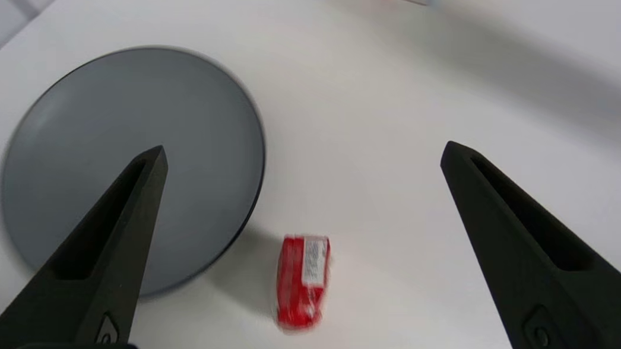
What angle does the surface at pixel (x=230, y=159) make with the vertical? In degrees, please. about 85°
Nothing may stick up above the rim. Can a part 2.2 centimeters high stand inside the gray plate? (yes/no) no
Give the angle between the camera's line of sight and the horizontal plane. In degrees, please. about 69°
